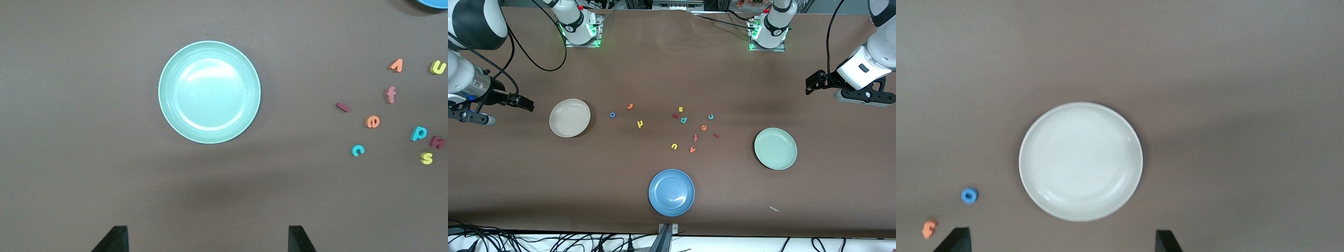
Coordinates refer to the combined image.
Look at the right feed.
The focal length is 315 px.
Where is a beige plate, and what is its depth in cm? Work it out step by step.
Position in the image: (1081, 160)
Opposite edges: (1018, 162), (1143, 162)
Size in pixels = 1143 - 1018 = 125 px
True size: about 20.0 cm
Distance from the camera = focal length * true size / size in pixels = 315 * 20.0 / 125 = 50.4 cm
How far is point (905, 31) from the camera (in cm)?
46.7
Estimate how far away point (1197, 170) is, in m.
0.54
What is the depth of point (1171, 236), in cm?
13.5
